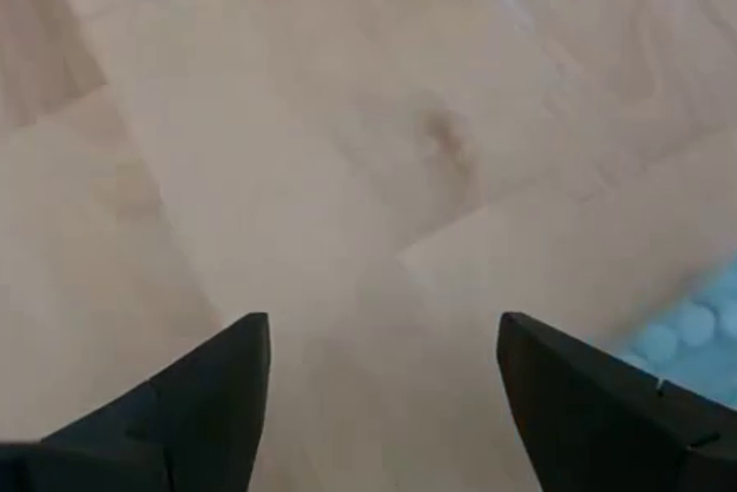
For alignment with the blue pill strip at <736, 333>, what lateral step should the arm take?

84 millimetres right, more or less.

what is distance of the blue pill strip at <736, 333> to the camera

Approximately 125 millimetres.

